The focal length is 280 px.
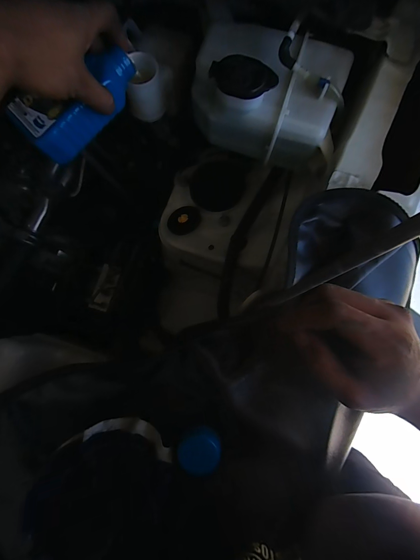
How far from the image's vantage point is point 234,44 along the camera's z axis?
1.025ft

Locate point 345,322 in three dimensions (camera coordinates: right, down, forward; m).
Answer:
(0.093, 0.029, 0.192)

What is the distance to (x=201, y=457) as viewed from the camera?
25.8 cm

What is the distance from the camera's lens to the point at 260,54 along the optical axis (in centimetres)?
30.7

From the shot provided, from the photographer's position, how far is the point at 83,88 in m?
0.256

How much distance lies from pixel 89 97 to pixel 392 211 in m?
0.311

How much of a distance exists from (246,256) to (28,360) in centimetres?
35.6

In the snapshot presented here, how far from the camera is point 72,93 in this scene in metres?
0.253

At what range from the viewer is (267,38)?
30.9 centimetres

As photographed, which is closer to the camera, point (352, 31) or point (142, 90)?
point (352, 31)

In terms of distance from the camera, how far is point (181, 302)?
55.6 centimetres

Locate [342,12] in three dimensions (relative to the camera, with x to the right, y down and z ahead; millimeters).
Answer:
(135, -274, 285)

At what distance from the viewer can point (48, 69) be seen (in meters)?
0.221

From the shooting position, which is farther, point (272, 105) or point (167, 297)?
point (167, 297)

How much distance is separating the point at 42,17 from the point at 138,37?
8.08 inches

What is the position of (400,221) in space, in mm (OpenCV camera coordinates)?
(184, -57, 271)

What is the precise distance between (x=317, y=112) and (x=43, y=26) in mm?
255

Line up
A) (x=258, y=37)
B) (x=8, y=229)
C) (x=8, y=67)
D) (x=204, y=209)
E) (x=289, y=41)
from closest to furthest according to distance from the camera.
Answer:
1. (x=8, y=67)
2. (x=289, y=41)
3. (x=258, y=37)
4. (x=204, y=209)
5. (x=8, y=229)

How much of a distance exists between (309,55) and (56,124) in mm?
280

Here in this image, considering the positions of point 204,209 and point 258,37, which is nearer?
point 258,37

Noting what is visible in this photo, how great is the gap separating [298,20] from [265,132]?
0.103 metres

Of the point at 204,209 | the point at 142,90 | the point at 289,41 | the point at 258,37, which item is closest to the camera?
the point at 289,41

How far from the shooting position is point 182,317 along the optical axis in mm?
558
